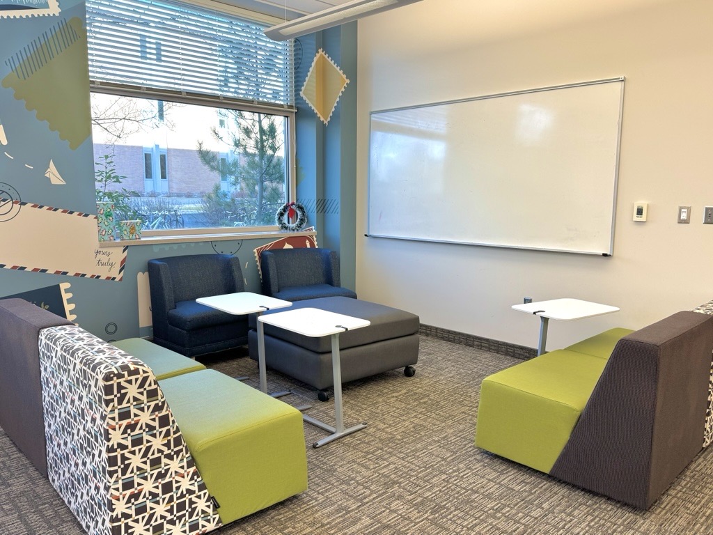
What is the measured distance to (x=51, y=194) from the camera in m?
3.94

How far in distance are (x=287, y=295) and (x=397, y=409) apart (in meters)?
1.59

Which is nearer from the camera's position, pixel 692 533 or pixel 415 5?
pixel 692 533

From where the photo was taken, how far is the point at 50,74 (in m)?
3.85

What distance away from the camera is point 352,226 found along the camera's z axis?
568 cm

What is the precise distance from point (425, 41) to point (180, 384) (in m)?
3.72

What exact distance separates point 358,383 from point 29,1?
3.47 meters

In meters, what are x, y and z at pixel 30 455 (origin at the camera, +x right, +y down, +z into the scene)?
(-1.60, 0.93, 2.70)

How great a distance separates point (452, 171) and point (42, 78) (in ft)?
10.5

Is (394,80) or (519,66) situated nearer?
(519,66)

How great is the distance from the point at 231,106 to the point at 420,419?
342 centimetres

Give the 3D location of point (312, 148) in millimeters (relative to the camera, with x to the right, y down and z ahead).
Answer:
(-448, -1209, 5547)

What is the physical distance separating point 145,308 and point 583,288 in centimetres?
344

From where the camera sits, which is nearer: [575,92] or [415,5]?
[575,92]

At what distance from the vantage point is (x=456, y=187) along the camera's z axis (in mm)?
4742

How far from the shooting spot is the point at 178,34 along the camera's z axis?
470 cm

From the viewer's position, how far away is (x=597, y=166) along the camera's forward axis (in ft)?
12.7

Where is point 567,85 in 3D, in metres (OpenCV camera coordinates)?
(1.54, -1.32, 3.98)

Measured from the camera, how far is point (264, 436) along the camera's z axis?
2283 mm

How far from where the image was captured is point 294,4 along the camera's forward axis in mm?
5020

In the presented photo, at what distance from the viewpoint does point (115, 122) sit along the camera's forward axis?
14.5 feet

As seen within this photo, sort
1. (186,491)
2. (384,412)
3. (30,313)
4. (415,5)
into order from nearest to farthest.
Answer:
(186,491) → (30,313) → (384,412) → (415,5)

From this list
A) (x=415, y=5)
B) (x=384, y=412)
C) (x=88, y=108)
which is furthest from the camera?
(x=415, y=5)
